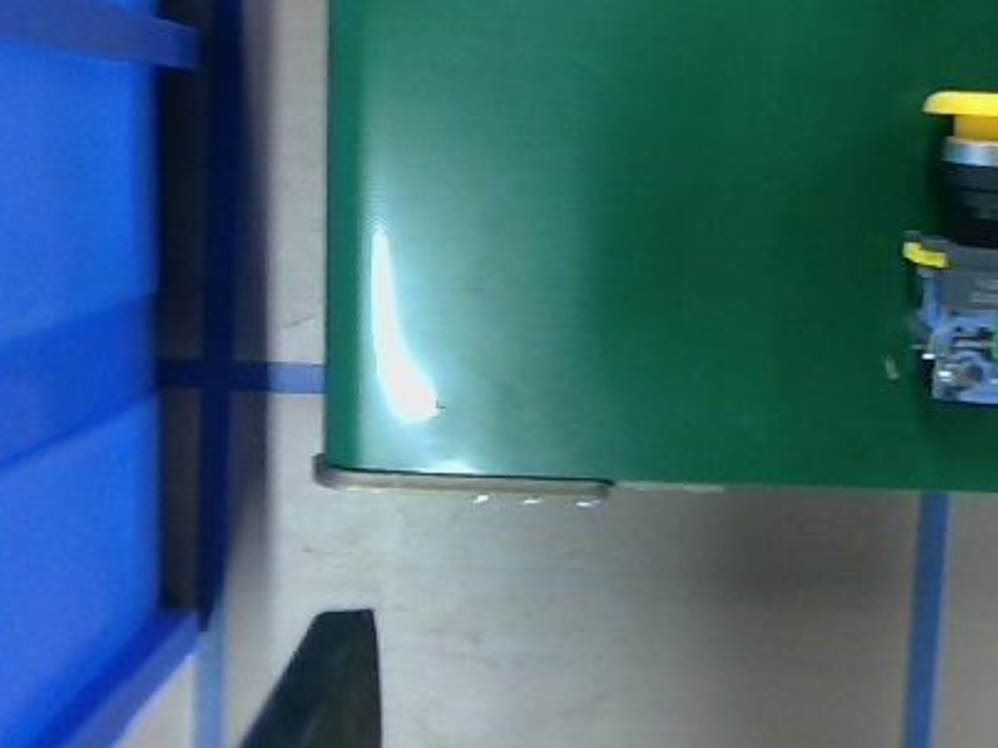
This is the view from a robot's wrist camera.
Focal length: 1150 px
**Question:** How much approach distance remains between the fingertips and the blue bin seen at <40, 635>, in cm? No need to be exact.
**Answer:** 13 centimetres

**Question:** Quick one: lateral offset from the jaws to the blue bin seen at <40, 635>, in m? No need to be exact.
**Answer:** 0.17 metres to the left

